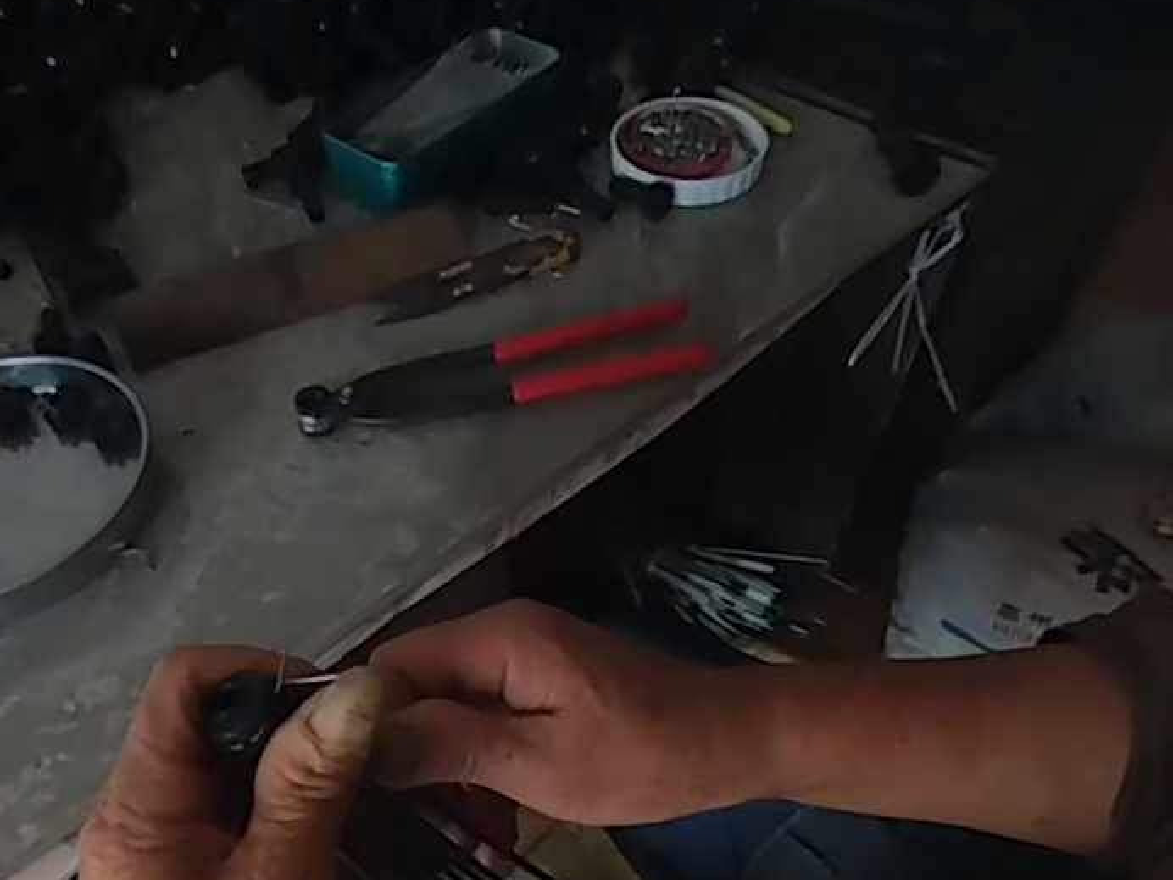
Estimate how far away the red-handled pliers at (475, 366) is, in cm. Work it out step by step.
Opposite edges: (306, 435), (708, 345)
Real size across the line of sight ≈ 19.6 cm
Apparent size = √((708 - 306)² + (435 - 345)²) = 412 px
Focal length ≈ 960 px
Depth = focal length × real size / apparent size = 960 × 19.6 / 412 = 45.7 cm
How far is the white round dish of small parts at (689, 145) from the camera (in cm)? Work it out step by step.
Opposite edges: (610, 150), (768, 150)
Real size across the line of sight ≈ 9.2 cm
Apparent size = 768 - 610 = 158 px
Depth = focal length × real size / apparent size = 960 × 9.2 / 158 = 55.9 cm
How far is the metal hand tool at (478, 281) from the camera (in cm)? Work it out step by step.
Opposite edges: (383, 306), (580, 242)
Real size across the line of sight ≈ 10.8 cm
Apparent size = √((580 - 383)² + (306 - 242)²) = 207 px
Depth = focal length × real size / apparent size = 960 × 10.8 / 207 = 50.1 cm
